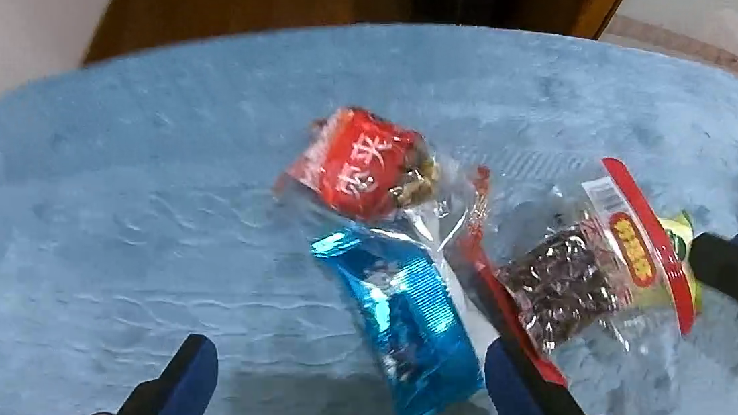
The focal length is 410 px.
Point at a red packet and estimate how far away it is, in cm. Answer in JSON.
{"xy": [358, 170], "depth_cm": 13.6}
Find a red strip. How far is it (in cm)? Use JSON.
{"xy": [649, 242], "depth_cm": 13.2}
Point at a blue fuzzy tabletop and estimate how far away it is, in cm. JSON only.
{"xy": [93, 195], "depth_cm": 17.2}
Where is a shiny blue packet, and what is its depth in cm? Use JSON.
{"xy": [402, 326], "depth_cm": 13.4}
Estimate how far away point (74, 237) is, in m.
0.166
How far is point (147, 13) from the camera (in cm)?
108.9
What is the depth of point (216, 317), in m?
0.154
